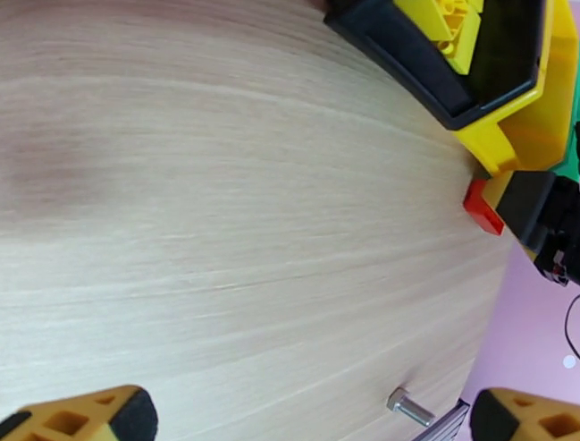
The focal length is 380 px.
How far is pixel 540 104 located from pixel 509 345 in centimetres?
40.8

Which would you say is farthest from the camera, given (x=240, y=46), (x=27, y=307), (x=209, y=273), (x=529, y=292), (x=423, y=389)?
(x=529, y=292)

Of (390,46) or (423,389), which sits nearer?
(390,46)

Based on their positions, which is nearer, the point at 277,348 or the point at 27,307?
the point at 27,307

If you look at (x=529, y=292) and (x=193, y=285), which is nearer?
(x=193, y=285)

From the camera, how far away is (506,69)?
0.19 metres

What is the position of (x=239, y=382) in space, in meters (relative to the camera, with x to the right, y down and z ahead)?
(-0.031, 0.094, 0.205)

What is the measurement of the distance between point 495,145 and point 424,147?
54mm

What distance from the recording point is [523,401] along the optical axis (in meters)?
0.07

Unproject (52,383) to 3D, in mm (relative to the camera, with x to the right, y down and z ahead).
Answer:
(-113, 75, 135)

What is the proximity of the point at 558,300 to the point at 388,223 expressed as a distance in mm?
405

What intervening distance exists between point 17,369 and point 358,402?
0.27 metres

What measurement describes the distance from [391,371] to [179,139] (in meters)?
0.28

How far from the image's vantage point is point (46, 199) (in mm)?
121

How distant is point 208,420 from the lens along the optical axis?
19.8 cm

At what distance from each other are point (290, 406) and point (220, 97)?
0.20 metres

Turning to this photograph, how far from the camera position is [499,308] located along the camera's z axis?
52.3 cm

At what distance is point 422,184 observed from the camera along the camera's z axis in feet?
0.85

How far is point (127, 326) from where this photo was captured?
0.508 feet

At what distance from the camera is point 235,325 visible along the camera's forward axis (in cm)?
19.3

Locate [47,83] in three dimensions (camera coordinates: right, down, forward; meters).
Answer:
(-0.091, -0.051, 0.109)

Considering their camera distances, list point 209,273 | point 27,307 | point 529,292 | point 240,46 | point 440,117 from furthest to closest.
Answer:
point 529,292 → point 440,117 → point 209,273 → point 240,46 → point 27,307

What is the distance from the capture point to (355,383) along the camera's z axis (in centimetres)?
28.1
